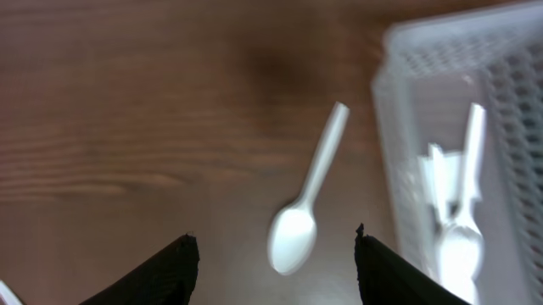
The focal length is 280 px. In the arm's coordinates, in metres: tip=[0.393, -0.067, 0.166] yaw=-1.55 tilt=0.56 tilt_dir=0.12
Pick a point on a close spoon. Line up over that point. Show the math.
Close spoon: at (293, 230)
Where the gripper would land: (283, 205)
Offset right in the image ≈ 0.009 m
Offset up in the image ≈ -0.024 m
Image right, in the arm's axes = (cos(yaw), sin(yaw)) = (cos(-1.55), sin(-1.55)) = (0.021, -1.000)
Image up, in the arm's axes = (-sin(yaw), cos(yaw)) = (1.000, 0.021)
Move = offset right · image right + offset up · image up = 0.009 · (0.021, -1.000) + (-0.024) · (1.000, 0.021) = (-0.024, -0.010) m
New position = tip + move = (0.393, -0.067) + (-0.024, -0.010) = (0.369, -0.077) m
Length of the move = √((-0.024)² + (-0.010)²) = 0.026 m
Lined up before moving (within 0.02 m)? 0.026 ≥ 0.02, so no
